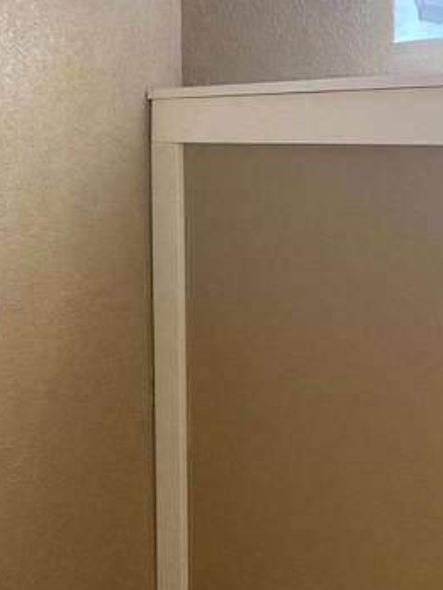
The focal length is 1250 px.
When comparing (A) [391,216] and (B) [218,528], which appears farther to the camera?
(B) [218,528]

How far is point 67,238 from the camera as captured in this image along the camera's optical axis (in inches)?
91.3

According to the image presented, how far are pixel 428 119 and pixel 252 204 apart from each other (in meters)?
0.45

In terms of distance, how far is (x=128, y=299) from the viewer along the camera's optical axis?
243 centimetres

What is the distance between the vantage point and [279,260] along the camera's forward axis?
217 cm

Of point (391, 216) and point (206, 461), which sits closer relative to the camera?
point (391, 216)

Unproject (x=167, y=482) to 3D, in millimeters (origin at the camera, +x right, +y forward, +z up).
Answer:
(-109, 2483, -373)

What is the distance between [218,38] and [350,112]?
1.58ft

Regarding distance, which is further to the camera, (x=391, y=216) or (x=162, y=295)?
(x=162, y=295)

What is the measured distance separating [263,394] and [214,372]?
141mm

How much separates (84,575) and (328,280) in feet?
2.64

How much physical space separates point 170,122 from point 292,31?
0.29 metres

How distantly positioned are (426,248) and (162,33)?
0.80 meters

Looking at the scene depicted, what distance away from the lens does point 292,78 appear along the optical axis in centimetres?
224

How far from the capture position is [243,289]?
2256 mm

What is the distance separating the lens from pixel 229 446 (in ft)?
7.64

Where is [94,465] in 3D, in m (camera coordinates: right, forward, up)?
(-0.25, 2.42, -0.33)

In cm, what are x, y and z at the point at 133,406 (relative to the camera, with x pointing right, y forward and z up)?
(-18, 247, -22)

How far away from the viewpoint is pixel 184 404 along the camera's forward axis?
2.42m

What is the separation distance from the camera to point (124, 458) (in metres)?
2.47

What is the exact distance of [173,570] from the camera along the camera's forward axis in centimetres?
250
